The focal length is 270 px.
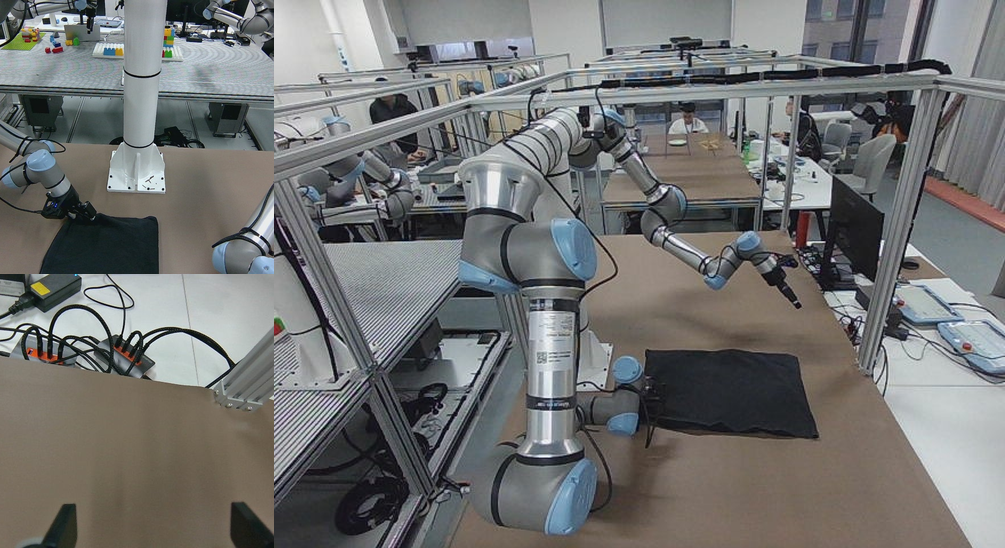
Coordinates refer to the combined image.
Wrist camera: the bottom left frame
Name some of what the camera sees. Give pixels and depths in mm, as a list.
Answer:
- aluminium post [268,360]: 315 mm

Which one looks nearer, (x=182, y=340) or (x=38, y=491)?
(x=38, y=491)

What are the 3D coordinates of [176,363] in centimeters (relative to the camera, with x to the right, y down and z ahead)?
(7.5, -9.1, 50.6)

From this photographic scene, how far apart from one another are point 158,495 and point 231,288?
618mm

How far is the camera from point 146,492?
0.983ft

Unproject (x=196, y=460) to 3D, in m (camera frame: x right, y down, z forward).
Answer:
(0.076, 0.063, 0.340)

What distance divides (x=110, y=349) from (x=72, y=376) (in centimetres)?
6.7

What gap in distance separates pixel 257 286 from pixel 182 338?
0.37 metres

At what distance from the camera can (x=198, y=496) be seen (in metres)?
0.31

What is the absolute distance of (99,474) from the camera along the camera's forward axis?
0.974 feet

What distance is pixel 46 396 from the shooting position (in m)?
0.33

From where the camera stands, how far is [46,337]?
1.348ft

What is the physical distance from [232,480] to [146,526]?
0.430 ft

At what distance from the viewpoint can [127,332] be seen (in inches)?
20.30

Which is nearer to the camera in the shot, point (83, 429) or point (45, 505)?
point (45, 505)

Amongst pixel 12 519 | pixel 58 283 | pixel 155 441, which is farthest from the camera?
pixel 58 283

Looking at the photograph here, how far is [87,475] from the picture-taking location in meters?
0.29

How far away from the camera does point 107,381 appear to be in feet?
1.21
